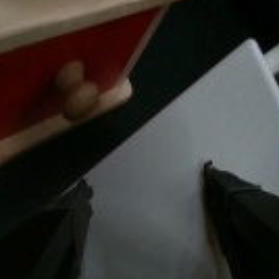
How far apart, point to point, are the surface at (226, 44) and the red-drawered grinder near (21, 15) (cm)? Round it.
About 28 centimetres.
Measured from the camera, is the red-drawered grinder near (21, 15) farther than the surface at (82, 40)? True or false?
false
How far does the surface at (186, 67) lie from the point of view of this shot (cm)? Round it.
Approximately 32 centimetres.
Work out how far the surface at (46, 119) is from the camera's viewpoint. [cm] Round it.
It's 22 centimetres away.
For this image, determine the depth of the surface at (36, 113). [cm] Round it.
21 centimetres or so.
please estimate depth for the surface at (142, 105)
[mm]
278 millimetres from the camera.
